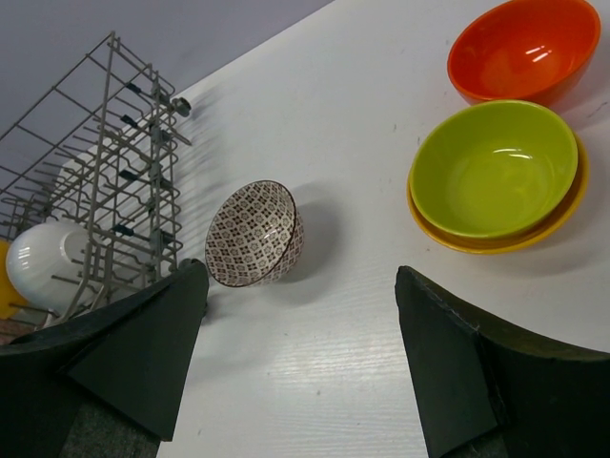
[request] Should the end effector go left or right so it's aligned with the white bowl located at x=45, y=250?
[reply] Left.
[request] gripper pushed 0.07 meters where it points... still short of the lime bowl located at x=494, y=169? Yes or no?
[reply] Yes.
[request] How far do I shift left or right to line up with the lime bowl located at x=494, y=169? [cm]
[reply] 15.5 centimeters to the right.
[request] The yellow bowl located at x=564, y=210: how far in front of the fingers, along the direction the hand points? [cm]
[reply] Approximately 8.5 centimeters.
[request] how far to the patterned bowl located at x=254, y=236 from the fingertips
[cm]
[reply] Approximately 28.5 centimeters.
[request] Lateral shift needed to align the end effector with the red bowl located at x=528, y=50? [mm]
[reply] 197 millimeters to the right.
